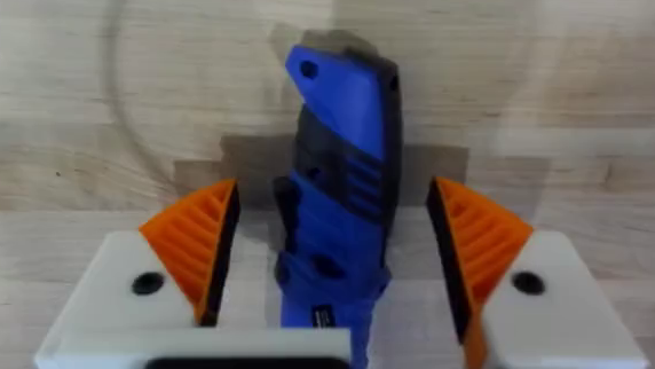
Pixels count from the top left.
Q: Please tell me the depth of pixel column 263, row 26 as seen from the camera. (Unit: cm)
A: 17.8 cm.
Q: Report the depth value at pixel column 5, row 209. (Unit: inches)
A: About 8.3 in from the camera.
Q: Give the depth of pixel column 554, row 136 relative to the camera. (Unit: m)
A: Pixel column 554, row 136 sits about 0.204 m away.
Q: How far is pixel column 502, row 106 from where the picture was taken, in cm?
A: The depth is 19.7 cm.
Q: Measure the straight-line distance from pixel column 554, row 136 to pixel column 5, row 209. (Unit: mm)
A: roughly 277 mm
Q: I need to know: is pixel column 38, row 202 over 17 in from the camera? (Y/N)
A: N
